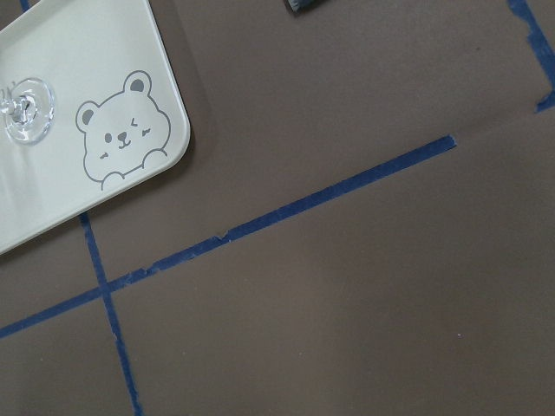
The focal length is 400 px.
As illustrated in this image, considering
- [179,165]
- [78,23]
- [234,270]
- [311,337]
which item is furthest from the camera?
[78,23]

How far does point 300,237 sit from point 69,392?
27.5 centimetres

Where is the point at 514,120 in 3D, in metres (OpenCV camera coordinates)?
(0.158, -0.057, 0.268)

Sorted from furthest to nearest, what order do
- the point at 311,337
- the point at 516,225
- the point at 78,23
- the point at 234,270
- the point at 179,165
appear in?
the point at 78,23
the point at 179,165
the point at 234,270
the point at 311,337
the point at 516,225

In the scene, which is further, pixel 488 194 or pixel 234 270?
pixel 234 270

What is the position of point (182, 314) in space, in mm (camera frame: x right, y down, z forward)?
(-83, 93, 346)

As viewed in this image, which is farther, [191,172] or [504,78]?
[191,172]

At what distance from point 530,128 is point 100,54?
0.375 meters

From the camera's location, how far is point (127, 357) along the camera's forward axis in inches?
14.29

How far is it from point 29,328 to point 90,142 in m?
0.200

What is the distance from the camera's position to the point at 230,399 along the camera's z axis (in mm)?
327

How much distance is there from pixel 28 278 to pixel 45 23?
10.44 inches

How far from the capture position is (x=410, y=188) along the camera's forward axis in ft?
0.945

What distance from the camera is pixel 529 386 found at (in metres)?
0.258

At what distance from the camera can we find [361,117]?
302mm

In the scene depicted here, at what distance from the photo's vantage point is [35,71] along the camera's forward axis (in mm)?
418

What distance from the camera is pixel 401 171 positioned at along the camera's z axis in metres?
0.291

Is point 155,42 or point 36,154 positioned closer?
point 155,42

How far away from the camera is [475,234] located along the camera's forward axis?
0.273m

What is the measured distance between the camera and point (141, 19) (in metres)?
0.374

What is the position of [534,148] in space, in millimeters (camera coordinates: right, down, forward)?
(168, -38, 263)

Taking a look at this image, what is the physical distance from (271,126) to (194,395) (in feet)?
0.770

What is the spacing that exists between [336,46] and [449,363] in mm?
246
